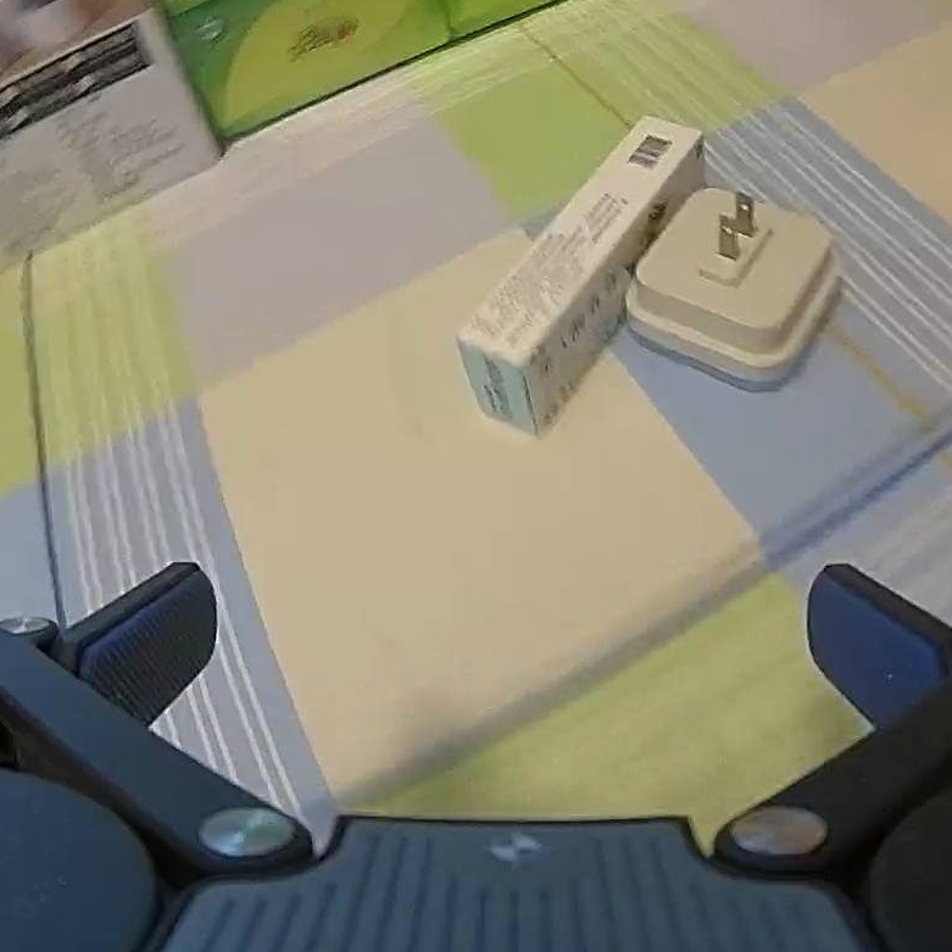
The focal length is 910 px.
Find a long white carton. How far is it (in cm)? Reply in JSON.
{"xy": [534, 338], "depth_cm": 27.5}
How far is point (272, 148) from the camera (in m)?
0.431
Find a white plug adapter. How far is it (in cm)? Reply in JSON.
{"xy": [738, 283], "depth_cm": 28.9}
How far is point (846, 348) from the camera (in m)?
0.300
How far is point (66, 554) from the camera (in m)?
0.295
